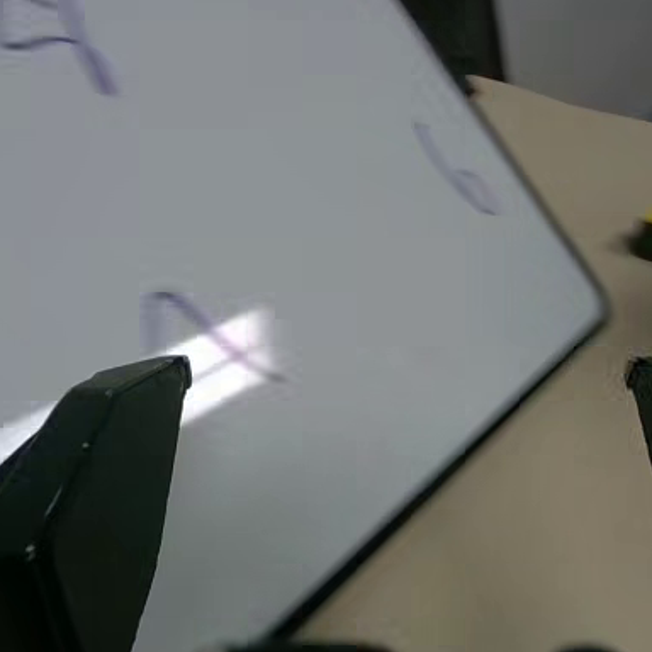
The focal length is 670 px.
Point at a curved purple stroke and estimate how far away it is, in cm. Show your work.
Location: (467, 182)
Endpoints: (412, 128), (498, 213)
Span in the image = sqrt((498 - 412)**2 + (213 - 128)**2) = 121 px
Physical span ~ 5.0 cm
Distance = focal length * physical span / span in the image = 670 * 5.0 / 121 = 27.7 cm
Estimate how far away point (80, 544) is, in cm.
6.4
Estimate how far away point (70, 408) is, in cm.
7.4
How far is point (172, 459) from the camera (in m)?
0.097
